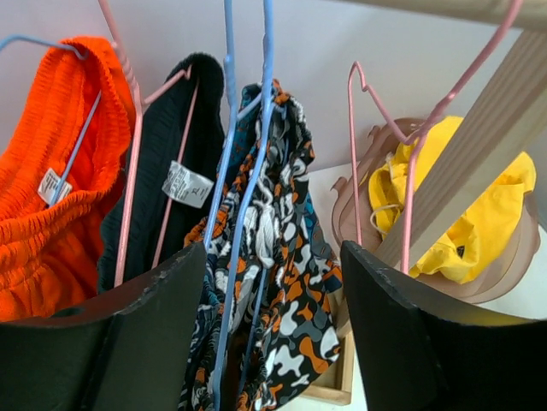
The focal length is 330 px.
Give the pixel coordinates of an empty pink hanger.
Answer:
(355, 163)

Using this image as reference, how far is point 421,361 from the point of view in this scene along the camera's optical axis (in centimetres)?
6.7

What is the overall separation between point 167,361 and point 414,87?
0.729m

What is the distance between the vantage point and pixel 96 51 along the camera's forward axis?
35.1cm

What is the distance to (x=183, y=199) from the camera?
31.2 cm

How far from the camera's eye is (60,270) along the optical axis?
266 millimetres

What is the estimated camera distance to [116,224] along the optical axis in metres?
0.225

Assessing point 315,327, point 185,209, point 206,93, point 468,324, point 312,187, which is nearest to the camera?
point 468,324

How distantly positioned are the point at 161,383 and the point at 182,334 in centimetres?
2.0

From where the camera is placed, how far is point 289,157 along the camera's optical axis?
36.1 centimetres

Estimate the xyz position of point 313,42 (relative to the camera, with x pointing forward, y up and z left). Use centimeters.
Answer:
(52.0, 25.9, -6.1)

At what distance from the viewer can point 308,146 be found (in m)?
0.373

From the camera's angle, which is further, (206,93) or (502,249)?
(502,249)

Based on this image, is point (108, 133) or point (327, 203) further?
point (327, 203)

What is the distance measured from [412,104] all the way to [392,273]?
718 millimetres

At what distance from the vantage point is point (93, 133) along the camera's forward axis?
1.243 ft

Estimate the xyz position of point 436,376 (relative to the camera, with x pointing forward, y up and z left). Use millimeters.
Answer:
(61, -32, -31)

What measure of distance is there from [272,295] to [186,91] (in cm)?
22.6
